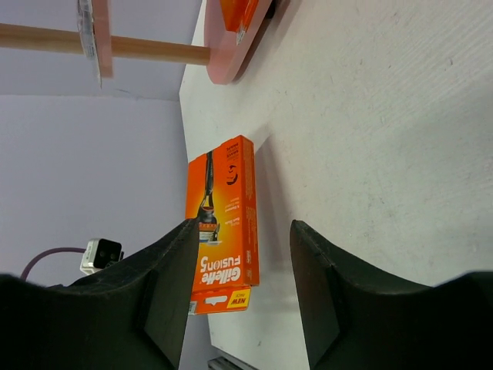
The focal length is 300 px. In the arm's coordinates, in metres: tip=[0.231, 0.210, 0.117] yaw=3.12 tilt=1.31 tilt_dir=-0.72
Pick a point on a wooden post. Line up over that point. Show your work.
Wooden post: at (23, 38)
Spot straight below the gripper: (417, 202)
Gap right in the picture ≈ -0.364 m
Gap up in the picture ≈ 0.158 m
Picture right, in the arm's axes = (cos(yaw), sin(yaw)) = (cos(3.12), sin(3.12)) = (-1.000, 0.022)
Picture up, in the arm's axes = (-sin(yaw), cos(yaw)) = (-0.022, -1.000)
Move = gap right · picture right + gap up · picture up = -0.364 · (-1.000, 0.022) + 0.158 · (-0.022, -1.000) = (0.361, -0.166) m
Target = tip + move = (0.231, 0.210) + (0.361, -0.166) = (0.592, 0.044) m
Distance to move = √(0.361² + (-0.166)²) = 0.397 m
Lined up before moving (within 0.02 m)? 0.397 ≥ 0.02, so no
